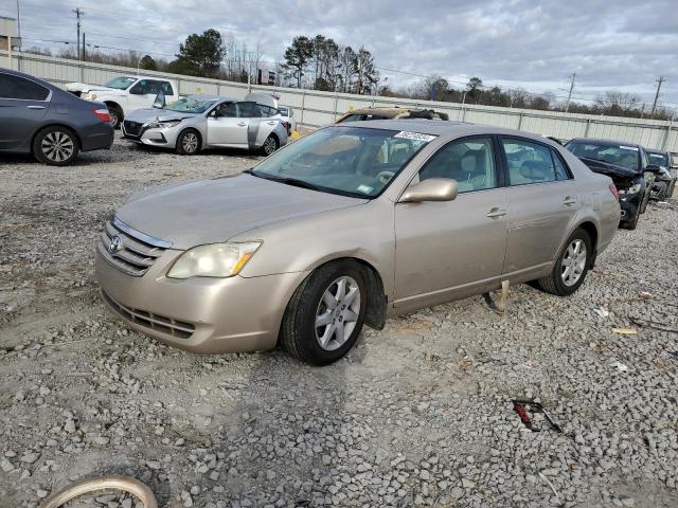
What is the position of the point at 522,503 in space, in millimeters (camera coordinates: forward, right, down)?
(2635, 851, 1155)

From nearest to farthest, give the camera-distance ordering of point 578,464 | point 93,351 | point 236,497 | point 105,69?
point 236,497 < point 578,464 < point 93,351 < point 105,69

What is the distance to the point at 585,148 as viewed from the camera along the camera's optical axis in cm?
1183

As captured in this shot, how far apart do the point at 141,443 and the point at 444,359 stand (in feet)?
7.00

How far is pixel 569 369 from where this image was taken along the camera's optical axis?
407 centimetres

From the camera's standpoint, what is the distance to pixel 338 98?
103 feet

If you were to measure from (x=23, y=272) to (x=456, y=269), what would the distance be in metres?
3.62

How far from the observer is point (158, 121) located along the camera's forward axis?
1384 cm

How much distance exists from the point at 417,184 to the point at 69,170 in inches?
330

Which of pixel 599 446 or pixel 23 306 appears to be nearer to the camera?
pixel 599 446

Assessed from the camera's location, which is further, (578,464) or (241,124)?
(241,124)

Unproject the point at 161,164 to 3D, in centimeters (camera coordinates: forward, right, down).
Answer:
(1228, -383, -193)

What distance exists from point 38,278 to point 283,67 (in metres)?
58.8

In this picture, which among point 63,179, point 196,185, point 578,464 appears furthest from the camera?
point 63,179

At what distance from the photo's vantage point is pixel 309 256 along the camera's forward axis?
133 inches

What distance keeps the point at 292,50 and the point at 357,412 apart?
62866 millimetres

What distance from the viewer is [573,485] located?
2795 mm

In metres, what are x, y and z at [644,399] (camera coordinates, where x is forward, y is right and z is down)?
(3.72, 2.00, 0.95)

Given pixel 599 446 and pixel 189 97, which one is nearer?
pixel 599 446

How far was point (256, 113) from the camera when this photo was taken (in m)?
15.8

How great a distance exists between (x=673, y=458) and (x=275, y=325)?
231 centimetres

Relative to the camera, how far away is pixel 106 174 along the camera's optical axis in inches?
408

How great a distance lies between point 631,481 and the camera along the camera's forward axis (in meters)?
2.87
